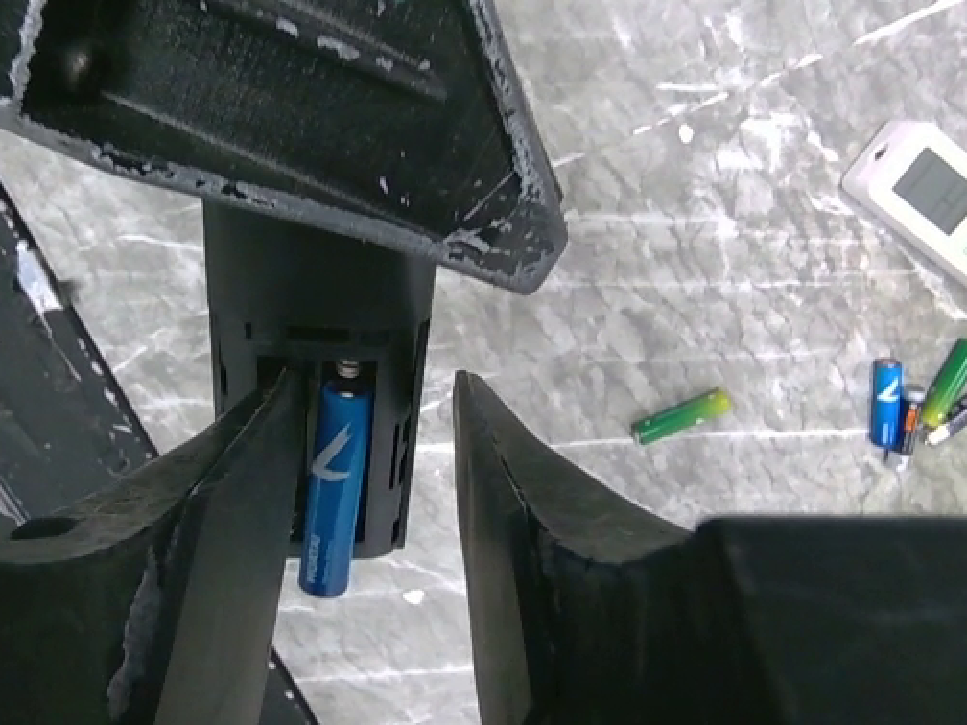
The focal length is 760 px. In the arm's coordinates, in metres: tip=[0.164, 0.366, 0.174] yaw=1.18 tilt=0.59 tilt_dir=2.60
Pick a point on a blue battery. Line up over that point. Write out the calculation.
Blue battery: pixel (344, 405)
Going straight down, the gripper lands at: (372, 388)
Offset right in the image ≈ -0.005 m
Offset up in the image ≈ 0.000 m
Image right, in the arm's axes = (cos(yaw), sin(yaw)) = (cos(1.18), sin(1.18)) = (0.381, 0.925)
Image up, in the arm's axes = (-sin(yaw), cos(yaw)) = (-0.925, 0.381)
Move = offset right · image right + offset up · image up = -0.005 · (0.381, 0.925) + 0.000 · (-0.925, 0.381) = (-0.002, -0.005) m
Target = tip + move = (0.164, 0.366) + (-0.002, -0.005) = (0.162, 0.361) m
Length of the move = √((-0.002)² + (-0.005)²) = 0.005 m
Lined up before the move (within 0.02 m)? 0.005 < 0.02, so yes
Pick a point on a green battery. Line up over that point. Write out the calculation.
Green battery: pixel (707, 405)
Going straight down, the gripper lands at: (372, 388)
Offset right in the image ≈ 0.157 m
Offset up in the image ≈ -0.085 m
Image right, in the arm's axes = (cos(yaw), sin(yaw)) = (cos(1.18), sin(1.18)) = (0.381, 0.925)
Image up, in the arm's axes = (-sin(yaw), cos(yaw)) = (-0.925, 0.381)
Move = offset right · image right + offset up · image up = 0.157 · (0.381, 0.925) + (-0.085) · (-0.925, 0.381) = (0.138, 0.113) m
Target = tip + move = (0.164, 0.366) + (0.138, 0.113) = (0.302, 0.479) m
Length of the move = √(0.138² + 0.113²) = 0.178 m
Lined up before the move (within 0.02 m)? 0.178 ≥ 0.02, so no
